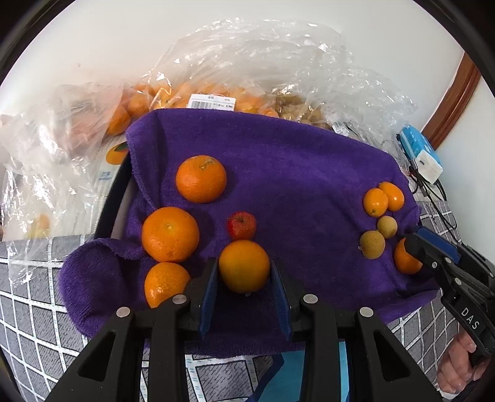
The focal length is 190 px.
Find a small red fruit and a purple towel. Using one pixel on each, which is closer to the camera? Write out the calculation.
Small red fruit: at (242, 224), depth ≈ 13.4 cm
Purple towel: at (294, 173), depth ≈ 19.2 cm
Depths: 13.4 < 19.2
Closer to the camera: small red fruit
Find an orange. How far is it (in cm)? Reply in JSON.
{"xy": [244, 265], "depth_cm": 10.7}
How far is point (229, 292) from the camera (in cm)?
12.6
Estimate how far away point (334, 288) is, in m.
0.139
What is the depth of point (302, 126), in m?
0.191
